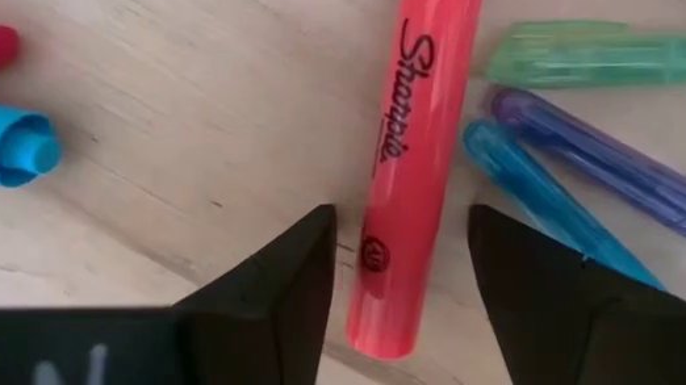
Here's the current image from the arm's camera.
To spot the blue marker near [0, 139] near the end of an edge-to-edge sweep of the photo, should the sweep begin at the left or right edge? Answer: Right.
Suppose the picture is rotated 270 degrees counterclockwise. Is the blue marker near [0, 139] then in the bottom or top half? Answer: Top.
